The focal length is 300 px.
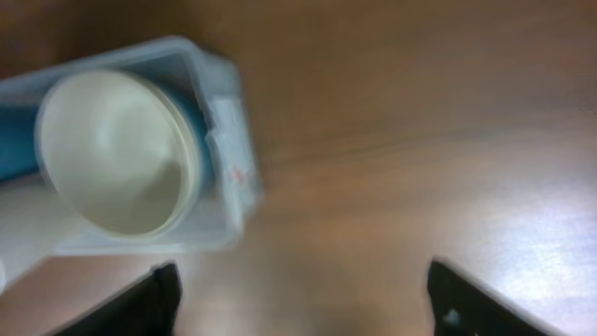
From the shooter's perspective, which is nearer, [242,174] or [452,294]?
[452,294]

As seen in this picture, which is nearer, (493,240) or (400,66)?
(400,66)

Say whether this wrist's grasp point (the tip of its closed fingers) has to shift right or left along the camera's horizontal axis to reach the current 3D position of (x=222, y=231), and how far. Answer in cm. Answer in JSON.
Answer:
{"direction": "left", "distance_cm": 7.2}

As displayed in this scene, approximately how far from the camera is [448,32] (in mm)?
281

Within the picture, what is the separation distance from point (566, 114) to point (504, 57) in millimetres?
78

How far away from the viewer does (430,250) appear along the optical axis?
1.112 ft

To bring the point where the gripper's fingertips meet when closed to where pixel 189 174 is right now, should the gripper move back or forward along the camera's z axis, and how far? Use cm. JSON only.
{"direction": "forward", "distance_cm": 19.1}

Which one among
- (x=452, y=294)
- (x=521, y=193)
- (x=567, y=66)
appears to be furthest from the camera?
(x=521, y=193)

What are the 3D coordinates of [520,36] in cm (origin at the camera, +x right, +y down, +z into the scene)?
(20.2, -11.7, 26.9)

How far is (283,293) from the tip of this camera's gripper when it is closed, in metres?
0.34

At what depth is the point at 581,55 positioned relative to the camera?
262 millimetres

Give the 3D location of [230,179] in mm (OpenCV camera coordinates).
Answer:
(-57, 11, 264)

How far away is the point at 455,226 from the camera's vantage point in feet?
1.07

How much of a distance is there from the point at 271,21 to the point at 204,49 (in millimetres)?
84

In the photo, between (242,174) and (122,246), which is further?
(122,246)

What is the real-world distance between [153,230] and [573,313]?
0.45 metres

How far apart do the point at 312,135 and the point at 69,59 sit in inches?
13.10

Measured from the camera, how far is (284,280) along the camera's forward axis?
0.40 m

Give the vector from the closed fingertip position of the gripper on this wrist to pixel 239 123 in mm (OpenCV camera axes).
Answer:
(-56, -78, 205)

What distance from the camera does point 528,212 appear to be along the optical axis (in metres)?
0.30

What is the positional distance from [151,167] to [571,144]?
17.42 inches

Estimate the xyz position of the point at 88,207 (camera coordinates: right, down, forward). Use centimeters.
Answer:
(-22.6, 4.4, 32.6)

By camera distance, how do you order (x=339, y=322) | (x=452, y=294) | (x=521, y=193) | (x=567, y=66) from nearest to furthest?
1. (x=452, y=294)
2. (x=567, y=66)
3. (x=521, y=193)
4. (x=339, y=322)

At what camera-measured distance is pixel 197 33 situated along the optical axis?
1.112 ft

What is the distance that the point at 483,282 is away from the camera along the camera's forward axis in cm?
33.3

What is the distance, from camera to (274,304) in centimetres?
41.1

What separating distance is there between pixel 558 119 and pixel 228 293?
431 millimetres
